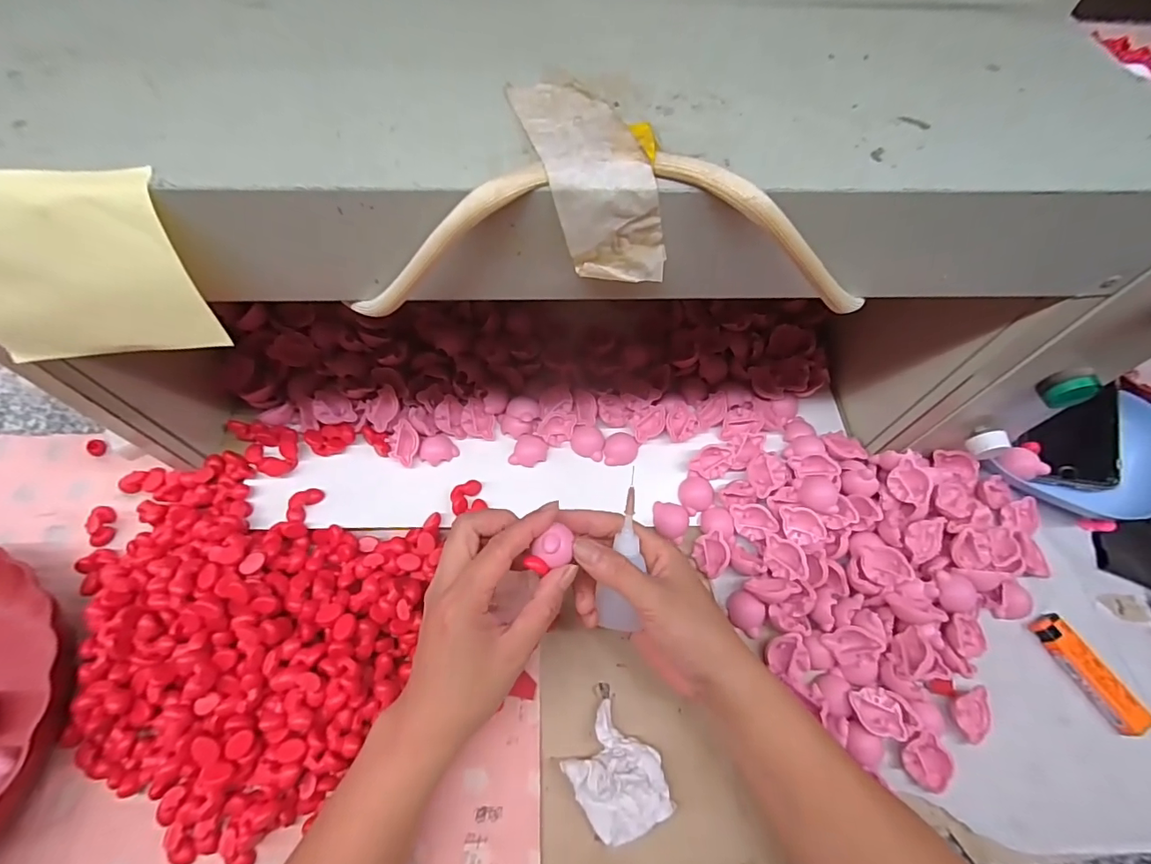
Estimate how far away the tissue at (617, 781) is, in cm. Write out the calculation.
Opposite edges: (600, 702), (667, 819)
True size ≈ 8.8 cm
Apparent size = √((667 − 600)² + (819 − 702)²) = 135 px
Focal length ≈ 490 px
Depth = focal length × true size ÷ apparent size = 490 × 8.8 ÷ 135 = 31.9 cm
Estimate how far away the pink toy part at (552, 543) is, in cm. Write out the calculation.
Opposite edges: (570, 530), (544, 562)
True size ≈ 2.6 cm
Apparent size = √((570 − 544)² + (562 − 530)²) = 41 px
Depth = focal length × true size ÷ apparent size = 490 × 2.6 ÷ 41 = 31.1 cm
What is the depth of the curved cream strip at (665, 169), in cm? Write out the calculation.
Opposite edges: (350, 303), (863, 300)
True size ≈ 22.0 cm
Apparent size = √((863 − 350)² + (303 − 300)²) = 513 px
Depth = focal length × true size ÷ apparent size = 490 × 22.0 ÷ 513 = 21.0 cm
